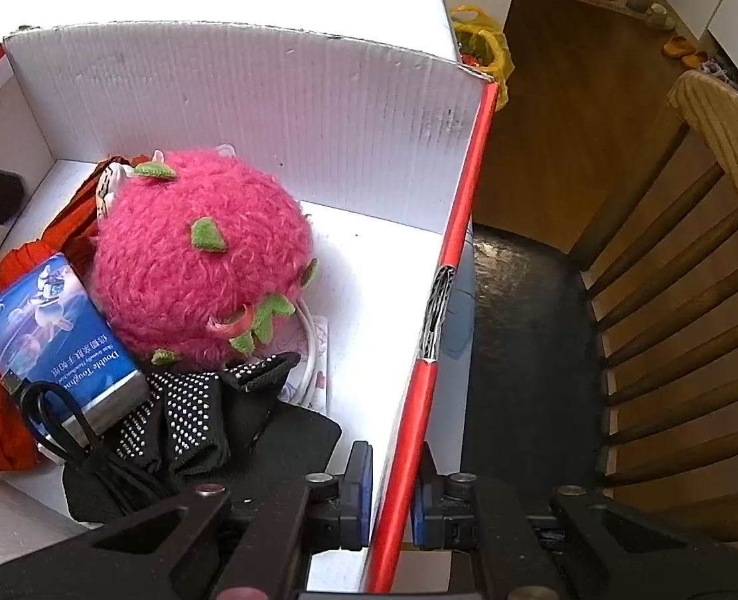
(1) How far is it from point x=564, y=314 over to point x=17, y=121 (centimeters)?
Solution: 59.8
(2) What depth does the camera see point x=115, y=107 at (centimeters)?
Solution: 23.5
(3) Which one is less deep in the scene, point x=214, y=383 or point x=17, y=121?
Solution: point x=214, y=383
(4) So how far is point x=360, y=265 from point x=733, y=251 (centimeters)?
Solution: 134.4
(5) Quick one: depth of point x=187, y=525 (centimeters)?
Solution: 7.0
